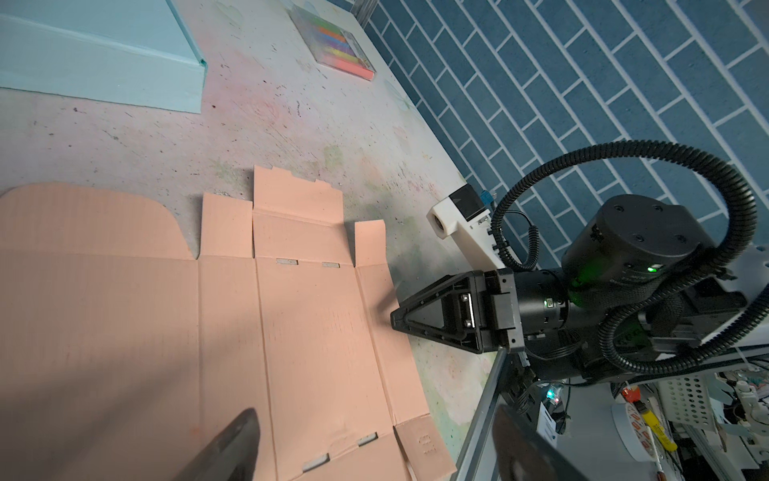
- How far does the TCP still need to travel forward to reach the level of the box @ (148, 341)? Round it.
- 6 cm.
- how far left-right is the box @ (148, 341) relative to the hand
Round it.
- Left 13 cm.
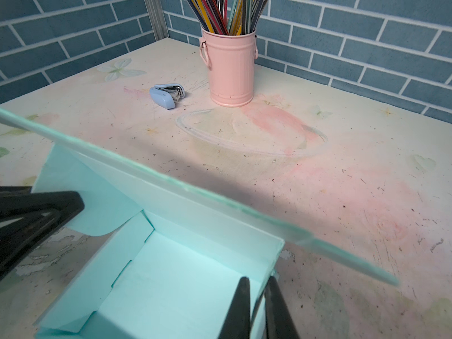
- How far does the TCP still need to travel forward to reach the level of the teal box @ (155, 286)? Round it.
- 6 cm.
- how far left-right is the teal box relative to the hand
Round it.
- Left 10 cm.
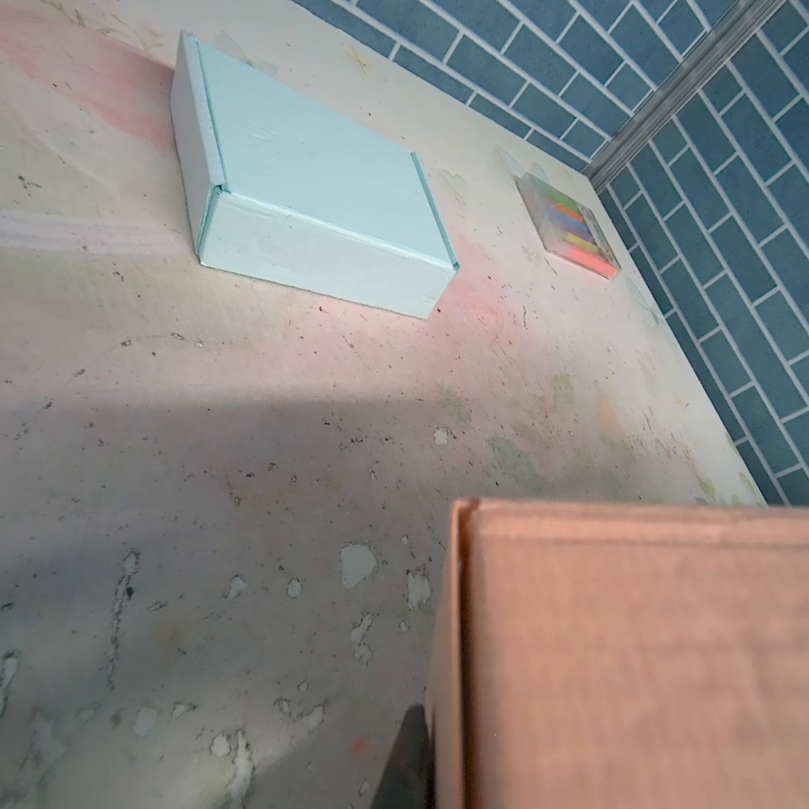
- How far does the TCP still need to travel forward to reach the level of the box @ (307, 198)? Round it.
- 21 cm.
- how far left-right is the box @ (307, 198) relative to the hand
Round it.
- Left 7 cm.
